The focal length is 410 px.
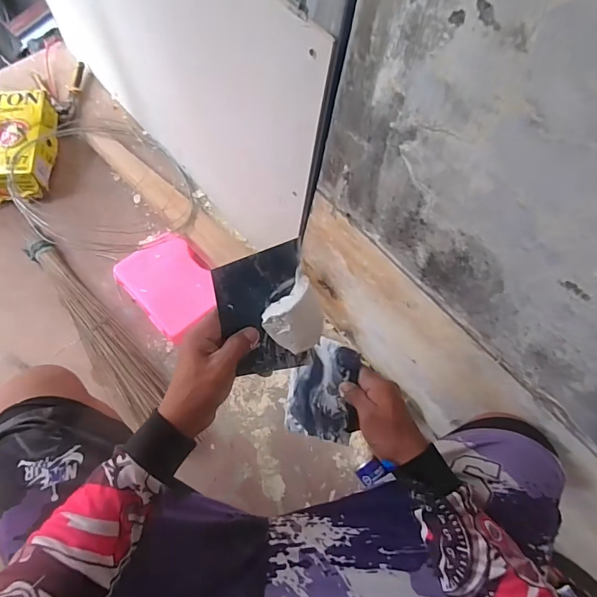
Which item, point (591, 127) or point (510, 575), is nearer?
point (591, 127)

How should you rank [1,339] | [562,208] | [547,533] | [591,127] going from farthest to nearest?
[1,339], [547,533], [562,208], [591,127]

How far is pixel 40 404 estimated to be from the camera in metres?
0.459

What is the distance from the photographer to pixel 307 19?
1.374ft

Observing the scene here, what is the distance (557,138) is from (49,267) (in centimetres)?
88.9

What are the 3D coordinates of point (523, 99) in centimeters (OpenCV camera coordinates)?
(16.4, -14.6, 32.4)

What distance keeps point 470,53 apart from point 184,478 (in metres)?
0.728

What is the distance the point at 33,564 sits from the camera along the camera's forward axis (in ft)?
0.997

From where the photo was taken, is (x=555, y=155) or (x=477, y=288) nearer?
(x=555, y=155)

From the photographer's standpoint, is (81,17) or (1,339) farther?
(81,17)

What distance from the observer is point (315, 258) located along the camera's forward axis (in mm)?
742

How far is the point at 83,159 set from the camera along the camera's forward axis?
984 mm

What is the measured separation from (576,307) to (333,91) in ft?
1.075

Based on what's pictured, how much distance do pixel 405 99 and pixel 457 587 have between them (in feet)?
1.552

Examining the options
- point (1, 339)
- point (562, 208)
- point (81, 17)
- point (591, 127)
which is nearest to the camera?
point (591, 127)

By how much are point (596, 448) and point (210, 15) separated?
0.792 metres

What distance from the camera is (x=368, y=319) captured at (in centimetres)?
72.4

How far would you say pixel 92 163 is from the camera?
0.985 meters

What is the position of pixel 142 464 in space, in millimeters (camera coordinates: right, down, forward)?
(-149, 159, 367)

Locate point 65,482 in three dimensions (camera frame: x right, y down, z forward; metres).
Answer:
(-0.256, 0.202, 0.414)

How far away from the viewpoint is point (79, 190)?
0.952 meters

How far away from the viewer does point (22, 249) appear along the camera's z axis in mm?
837

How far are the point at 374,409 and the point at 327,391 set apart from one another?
0.287 feet
